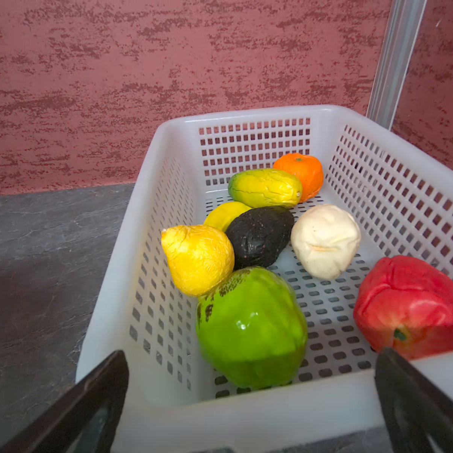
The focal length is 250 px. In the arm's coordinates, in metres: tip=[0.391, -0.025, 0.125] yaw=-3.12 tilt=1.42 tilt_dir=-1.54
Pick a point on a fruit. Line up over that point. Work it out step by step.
Fruit: pixel (251, 319)
Going straight down, the gripper lands: below the image
Error right in the image ~ 0.001 m
Error up in the image ~ 0.041 m
Image right, in the arm's axes = (cos(yaw), sin(yaw)) = (cos(-3.12), sin(-3.12)) = (-1.000, -0.022)
Image up, in the arm's axes = (-sin(yaw), cos(yaw)) = (0.022, -1.000)
Move = error right * image right + error up * image up = 0.001 * (-1.000, -0.022) + 0.041 * (0.022, -1.000) = (0.000, -0.041) m
Target = tip + move = (0.391, -0.025) + (0.000, -0.041) = (0.391, -0.066) m
Length of the move = sqrt(0.000**2 + (-0.041)**2) = 0.041 m
Lined up already (within 0.02 m)? 0.041 >= 0.02, so no
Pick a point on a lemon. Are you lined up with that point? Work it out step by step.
Lemon: pixel (198, 247)
Going straight down, the gripper lands: below the image
Error right in the image ~ -0.034 m
Error up in the image ~ 0.086 m
Image right, in the arm's axes = (cos(yaw), sin(yaw)) = (cos(-3.12), sin(-3.12)) = (-1.000, -0.022)
Image up, in the arm's axes = (-sin(yaw), cos(yaw)) = (0.022, -1.000)
Move = error right * image right + error up * image up = -0.034 * (-1.000, -0.022) + 0.086 * (0.022, -1.000) = (0.036, -0.085) m
Target = tip + move = (0.391, -0.025) + (0.036, -0.085) = (0.427, -0.110) m
Length of the move = sqrt(0.036**2 + (-0.085)**2) = 0.092 m
Lined up (within 0.02 m)? 0.092 >= 0.02, so no
